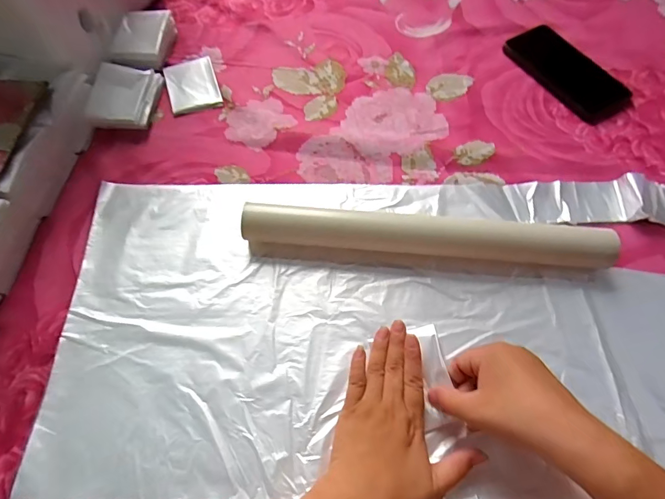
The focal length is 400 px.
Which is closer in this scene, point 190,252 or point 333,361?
point 333,361

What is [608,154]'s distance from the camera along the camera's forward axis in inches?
18.43

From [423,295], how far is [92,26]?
50.3cm

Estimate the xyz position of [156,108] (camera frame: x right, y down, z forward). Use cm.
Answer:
(-22.0, -17.6, 50.0)

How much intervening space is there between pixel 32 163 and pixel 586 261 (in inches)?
22.29

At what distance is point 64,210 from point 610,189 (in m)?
0.596

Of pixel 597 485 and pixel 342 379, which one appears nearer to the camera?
pixel 597 485

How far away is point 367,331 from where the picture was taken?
0.377 meters

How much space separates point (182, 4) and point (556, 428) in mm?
695

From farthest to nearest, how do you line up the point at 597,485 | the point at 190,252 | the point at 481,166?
the point at 481,166 > the point at 190,252 > the point at 597,485

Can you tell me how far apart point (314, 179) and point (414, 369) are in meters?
0.236

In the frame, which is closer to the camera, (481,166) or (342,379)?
(342,379)

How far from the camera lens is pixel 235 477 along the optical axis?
12.75 inches

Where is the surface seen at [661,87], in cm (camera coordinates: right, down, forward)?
(41.8, -20.6, 50.9)

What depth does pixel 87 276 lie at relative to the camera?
403 millimetres

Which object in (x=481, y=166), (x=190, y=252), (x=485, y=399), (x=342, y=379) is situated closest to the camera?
(x=485, y=399)

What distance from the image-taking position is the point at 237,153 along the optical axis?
477 mm

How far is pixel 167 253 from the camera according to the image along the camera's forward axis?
1.360ft

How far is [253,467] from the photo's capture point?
32.6 cm

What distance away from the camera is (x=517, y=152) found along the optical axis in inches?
18.42

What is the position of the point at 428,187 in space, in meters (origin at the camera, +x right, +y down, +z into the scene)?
(0.106, -0.069, 0.445)

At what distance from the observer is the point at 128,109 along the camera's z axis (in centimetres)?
47.4

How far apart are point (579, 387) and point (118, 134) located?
0.559m
